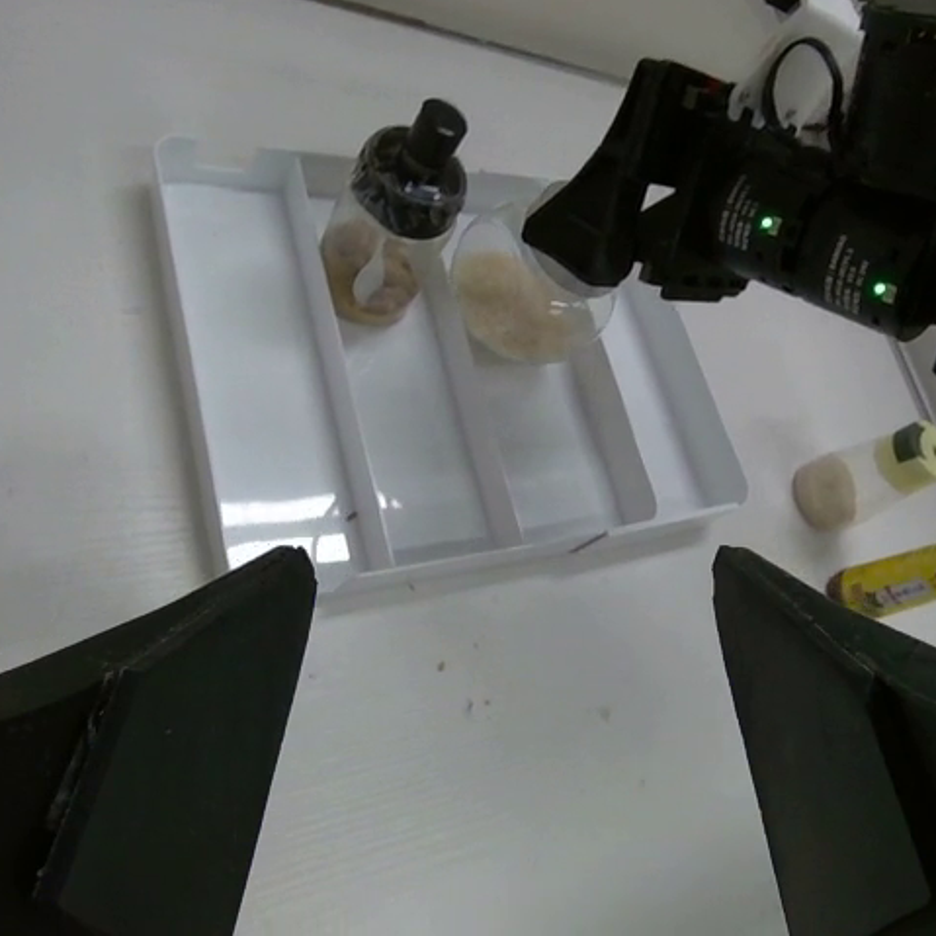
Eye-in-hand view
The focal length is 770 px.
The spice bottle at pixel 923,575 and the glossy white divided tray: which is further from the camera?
The spice bottle.
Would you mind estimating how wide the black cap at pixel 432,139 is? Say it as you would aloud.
Twenty-three millimetres.
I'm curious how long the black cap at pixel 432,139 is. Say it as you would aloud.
Thirty-two millimetres.
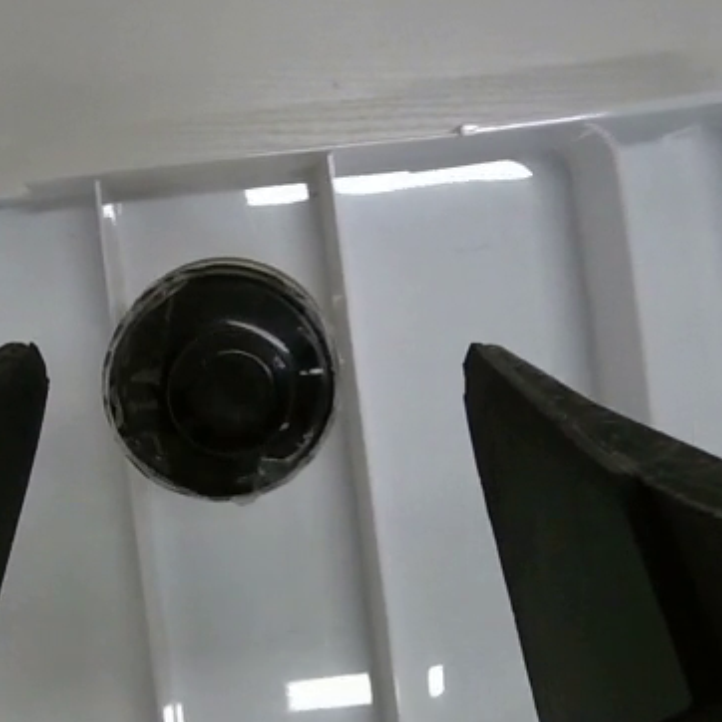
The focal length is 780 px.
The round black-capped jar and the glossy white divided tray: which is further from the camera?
The glossy white divided tray.
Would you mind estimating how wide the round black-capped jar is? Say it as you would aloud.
Fifty-five millimetres.
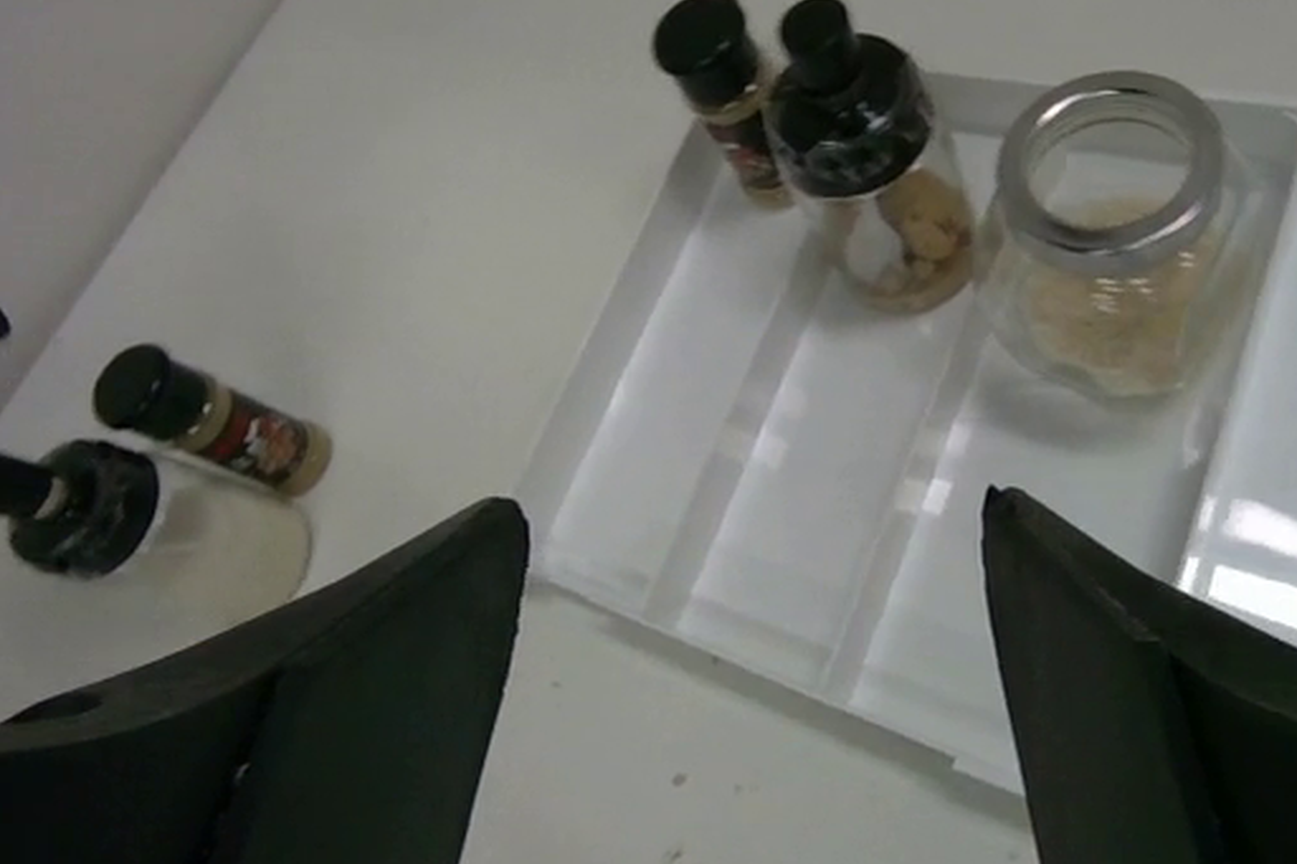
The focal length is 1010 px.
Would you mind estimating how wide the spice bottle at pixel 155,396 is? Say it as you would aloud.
Thirty-three millimetres.
